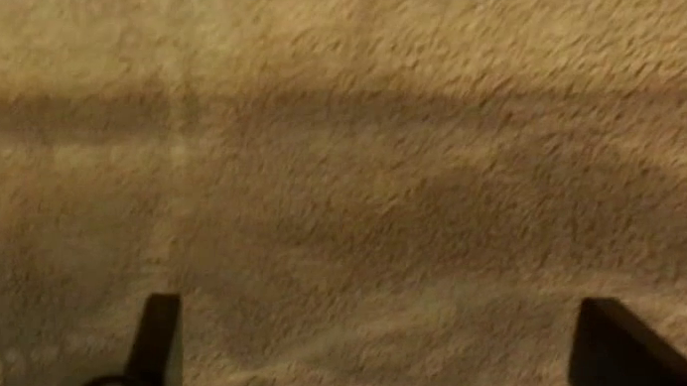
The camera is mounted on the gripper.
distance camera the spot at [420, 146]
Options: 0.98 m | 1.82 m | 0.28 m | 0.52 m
0.28 m
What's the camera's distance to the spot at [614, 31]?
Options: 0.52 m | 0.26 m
0.26 m
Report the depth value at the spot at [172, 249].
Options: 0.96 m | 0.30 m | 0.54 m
0.30 m
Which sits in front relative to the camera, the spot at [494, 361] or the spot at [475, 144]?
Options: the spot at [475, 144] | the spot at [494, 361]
the spot at [475, 144]
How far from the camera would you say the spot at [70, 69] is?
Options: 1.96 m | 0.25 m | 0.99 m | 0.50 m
0.25 m
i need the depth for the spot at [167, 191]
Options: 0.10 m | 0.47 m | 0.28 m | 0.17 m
0.28 m
